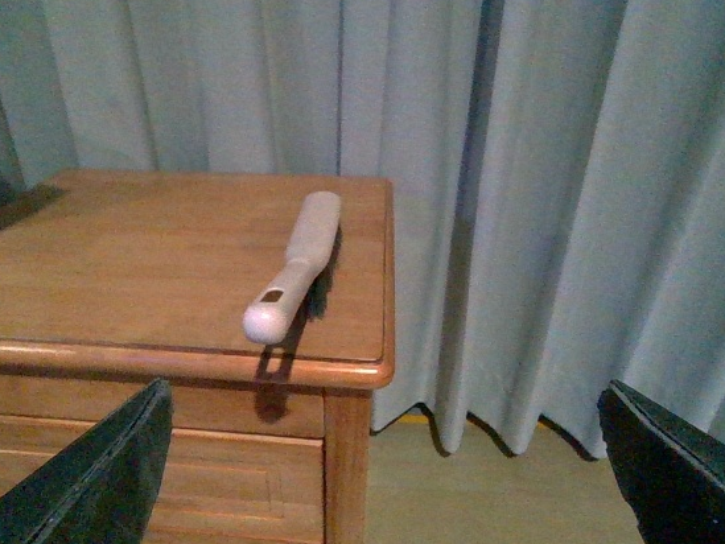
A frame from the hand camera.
The spot at pixel (411, 209) sits 829 mm from the camera.
The distance from the camera to the spot at pixel (57, 192) comes out to 698 mm.
The spot at pixel (536, 205) has a depth from the camera of 801 mm.
The camera sees the spot at pixel (267, 366) at a depth of 405 mm.
From the lens, the spot at pixel (634, 246) is about 811 mm away.
The estimated distance from the spot at pixel (483, 205) to the spot at pixel (634, 246) is 251 mm.
From where the picture was taken, the spot at pixel (483, 205) is about 759 mm away.
The depth of the spot at pixel (565, 145) is 740 mm.
